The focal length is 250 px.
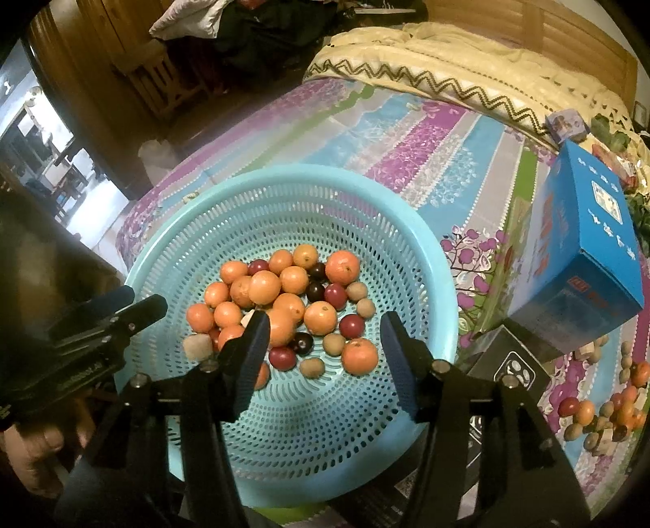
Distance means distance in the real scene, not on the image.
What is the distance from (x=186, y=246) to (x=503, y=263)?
0.410 m

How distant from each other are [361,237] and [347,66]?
70.0 centimetres

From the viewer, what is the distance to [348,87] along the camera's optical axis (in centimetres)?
60.0

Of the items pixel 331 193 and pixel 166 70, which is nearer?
pixel 331 193

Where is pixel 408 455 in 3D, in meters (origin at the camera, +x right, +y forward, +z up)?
(0.058, 0.120, -0.131)

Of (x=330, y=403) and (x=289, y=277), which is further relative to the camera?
(x=289, y=277)

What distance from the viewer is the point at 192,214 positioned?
291 millimetres

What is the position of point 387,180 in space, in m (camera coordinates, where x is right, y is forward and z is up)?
(0.112, 0.393, 0.131)

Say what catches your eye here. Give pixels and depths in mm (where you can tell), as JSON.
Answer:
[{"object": "dark box", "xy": [508, 365], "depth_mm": 136}, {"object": "blue box", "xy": [584, 243]}, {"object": "lone orange", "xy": [360, 355], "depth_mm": 229}]

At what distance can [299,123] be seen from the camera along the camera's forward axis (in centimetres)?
53.0

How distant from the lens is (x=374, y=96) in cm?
55.5

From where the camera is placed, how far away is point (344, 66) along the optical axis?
0.643 metres

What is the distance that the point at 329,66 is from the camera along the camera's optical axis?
67.7 cm

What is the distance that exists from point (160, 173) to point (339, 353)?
4.422 ft

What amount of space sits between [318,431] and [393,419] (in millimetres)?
110

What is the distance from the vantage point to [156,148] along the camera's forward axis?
1.015m

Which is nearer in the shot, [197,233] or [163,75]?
[197,233]

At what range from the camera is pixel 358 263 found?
0.949ft
